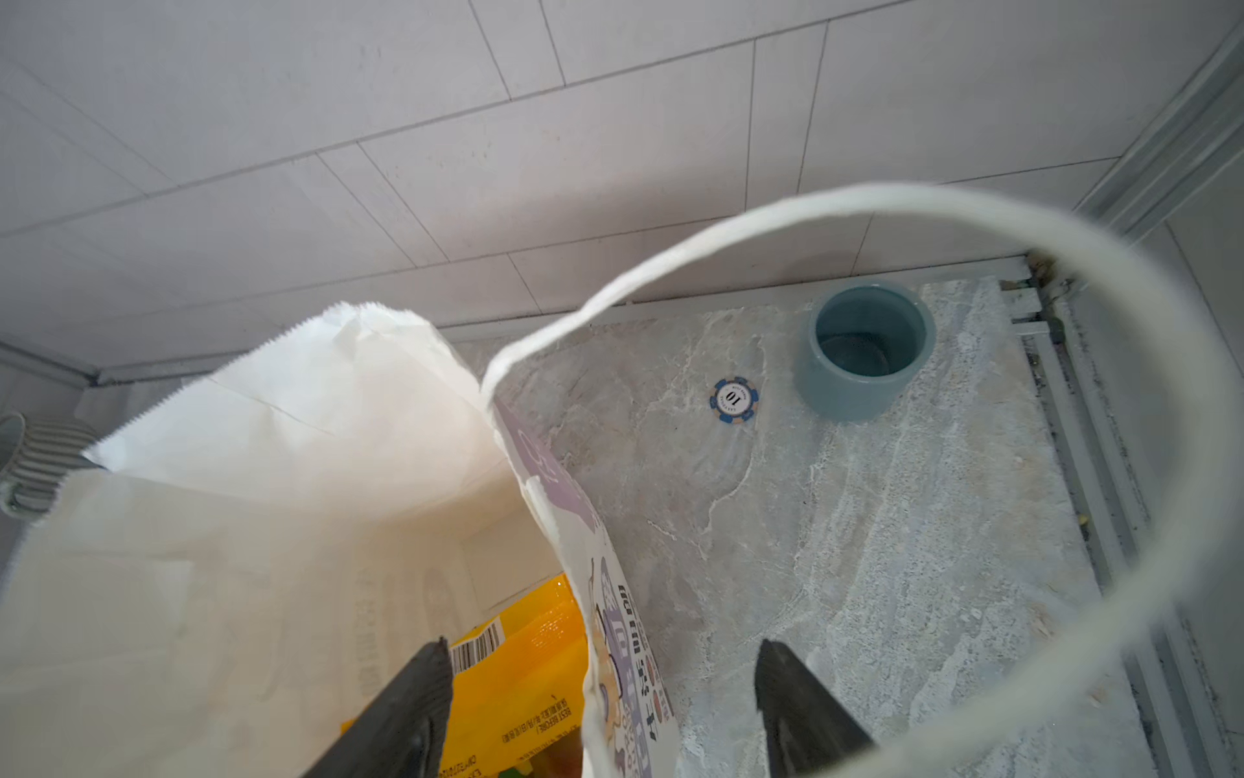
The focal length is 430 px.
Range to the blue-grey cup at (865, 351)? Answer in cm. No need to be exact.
35 cm.
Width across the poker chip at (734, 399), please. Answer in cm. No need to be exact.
4 cm.
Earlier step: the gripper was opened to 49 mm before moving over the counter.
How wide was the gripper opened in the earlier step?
49 mm
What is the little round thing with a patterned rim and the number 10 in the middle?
It is a poker chip.
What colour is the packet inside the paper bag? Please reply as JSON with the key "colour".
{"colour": "orange-yellow"}
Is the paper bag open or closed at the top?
The paper bag is open at the top.
